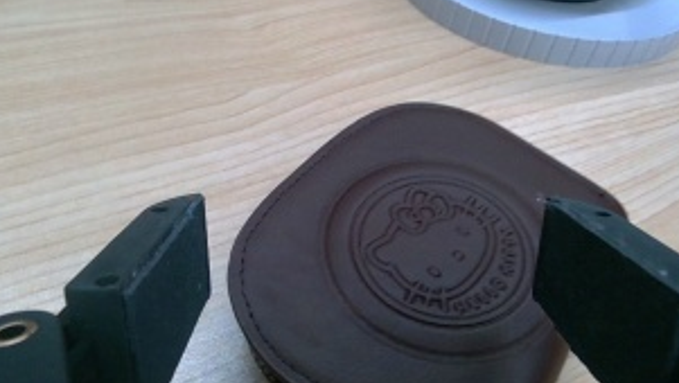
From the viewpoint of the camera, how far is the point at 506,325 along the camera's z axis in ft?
0.394

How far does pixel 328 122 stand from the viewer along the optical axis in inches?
7.98

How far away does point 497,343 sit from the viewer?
0.118 metres

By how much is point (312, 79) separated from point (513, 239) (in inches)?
4.81

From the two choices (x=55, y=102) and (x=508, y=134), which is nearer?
(x=508, y=134)

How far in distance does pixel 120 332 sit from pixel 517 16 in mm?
240

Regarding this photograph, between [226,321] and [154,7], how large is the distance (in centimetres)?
18.1

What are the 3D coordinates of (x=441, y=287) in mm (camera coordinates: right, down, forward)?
(26, 24, 125)

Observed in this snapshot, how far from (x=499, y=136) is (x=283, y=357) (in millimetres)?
99

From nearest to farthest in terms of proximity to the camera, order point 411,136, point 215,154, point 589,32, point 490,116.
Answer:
point 411,136 → point 215,154 → point 490,116 → point 589,32

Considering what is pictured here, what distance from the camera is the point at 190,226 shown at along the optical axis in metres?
0.091

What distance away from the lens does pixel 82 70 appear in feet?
0.692

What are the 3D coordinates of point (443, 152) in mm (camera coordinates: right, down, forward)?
(32, -12, 154)

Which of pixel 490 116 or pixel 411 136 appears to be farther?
pixel 490 116

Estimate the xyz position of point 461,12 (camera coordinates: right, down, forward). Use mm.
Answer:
(62, -91, 251)

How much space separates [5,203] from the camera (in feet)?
0.528

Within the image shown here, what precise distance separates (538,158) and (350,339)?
85mm

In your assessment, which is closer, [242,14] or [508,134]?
[508,134]

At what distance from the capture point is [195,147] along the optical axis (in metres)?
0.186

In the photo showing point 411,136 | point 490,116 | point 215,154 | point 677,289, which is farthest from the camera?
point 490,116

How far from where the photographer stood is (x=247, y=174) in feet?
0.590

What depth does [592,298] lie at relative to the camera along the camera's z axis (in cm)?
8.3
